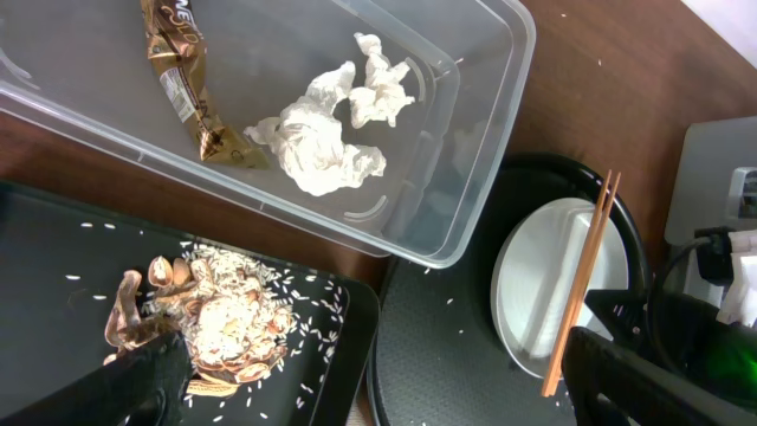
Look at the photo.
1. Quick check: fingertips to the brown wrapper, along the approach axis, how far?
It's 7.2 inches.
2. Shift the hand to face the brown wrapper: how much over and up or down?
About 4.8 inches to the left and 2.4 inches up.
